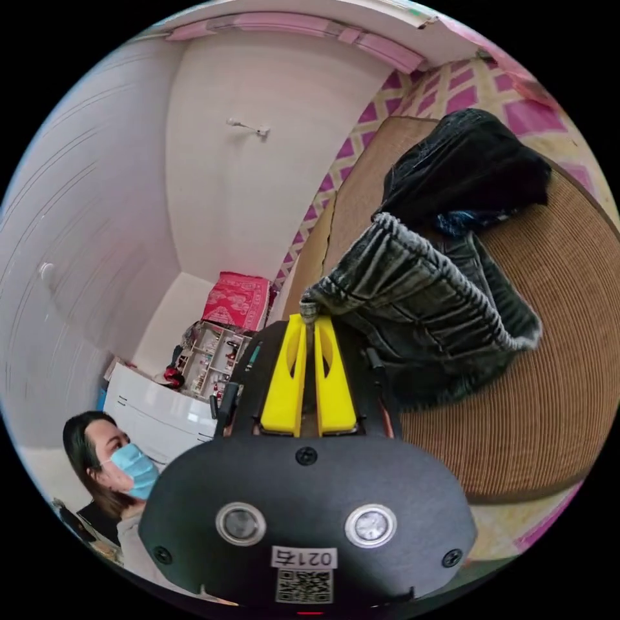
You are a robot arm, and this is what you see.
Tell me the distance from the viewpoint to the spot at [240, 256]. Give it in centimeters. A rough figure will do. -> About 327 cm.
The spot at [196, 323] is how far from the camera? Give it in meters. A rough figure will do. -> About 3.49 m from the camera.
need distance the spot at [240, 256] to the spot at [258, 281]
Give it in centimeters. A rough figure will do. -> approx 66 cm
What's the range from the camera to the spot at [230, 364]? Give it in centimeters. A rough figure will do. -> 357 cm from the camera.
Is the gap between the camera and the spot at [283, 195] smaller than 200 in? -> Yes
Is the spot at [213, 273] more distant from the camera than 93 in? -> Yes
